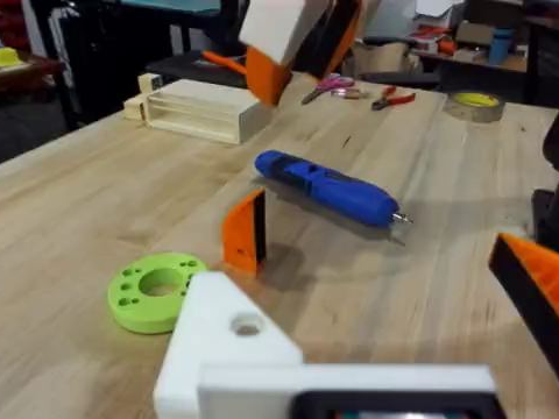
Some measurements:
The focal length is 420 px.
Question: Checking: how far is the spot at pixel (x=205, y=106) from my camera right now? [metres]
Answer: 0.685 m

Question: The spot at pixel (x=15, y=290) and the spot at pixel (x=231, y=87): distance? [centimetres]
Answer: 48.8 cm

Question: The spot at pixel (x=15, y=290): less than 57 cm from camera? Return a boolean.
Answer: True

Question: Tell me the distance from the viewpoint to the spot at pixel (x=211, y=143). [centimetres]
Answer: 67.9 cm

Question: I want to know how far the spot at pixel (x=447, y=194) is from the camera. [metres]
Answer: 0.547 m

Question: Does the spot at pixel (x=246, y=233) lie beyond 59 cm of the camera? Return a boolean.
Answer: False

